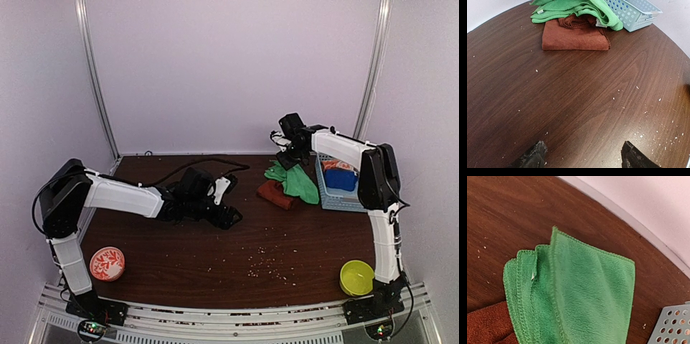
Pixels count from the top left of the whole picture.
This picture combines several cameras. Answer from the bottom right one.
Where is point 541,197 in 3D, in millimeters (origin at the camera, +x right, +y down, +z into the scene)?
(-48, -84, 219)

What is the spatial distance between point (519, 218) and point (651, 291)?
219mm

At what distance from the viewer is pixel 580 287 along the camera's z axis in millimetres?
167

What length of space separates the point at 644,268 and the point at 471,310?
0.246 meters

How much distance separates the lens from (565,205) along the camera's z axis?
23.1 centimetres

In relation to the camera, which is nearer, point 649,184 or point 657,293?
point 649,184

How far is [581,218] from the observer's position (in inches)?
9.28

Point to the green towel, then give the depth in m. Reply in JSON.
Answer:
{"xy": [579, 294], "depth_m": 0.161}

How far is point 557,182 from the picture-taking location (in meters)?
0.235

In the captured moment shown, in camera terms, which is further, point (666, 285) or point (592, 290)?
point (666, 285)

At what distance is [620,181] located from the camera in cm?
24.2

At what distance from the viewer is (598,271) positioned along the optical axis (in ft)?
0.629

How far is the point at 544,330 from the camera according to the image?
5.08 inches

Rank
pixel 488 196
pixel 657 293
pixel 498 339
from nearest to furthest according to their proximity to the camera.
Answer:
pixel 498 339
pixel 488 196
pixel 657 293

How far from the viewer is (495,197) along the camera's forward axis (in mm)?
195

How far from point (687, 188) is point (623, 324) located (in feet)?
0.659

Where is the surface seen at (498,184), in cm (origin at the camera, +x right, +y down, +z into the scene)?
(-10.3, -10.2, 20.0)

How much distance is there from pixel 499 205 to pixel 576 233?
10.6 cm
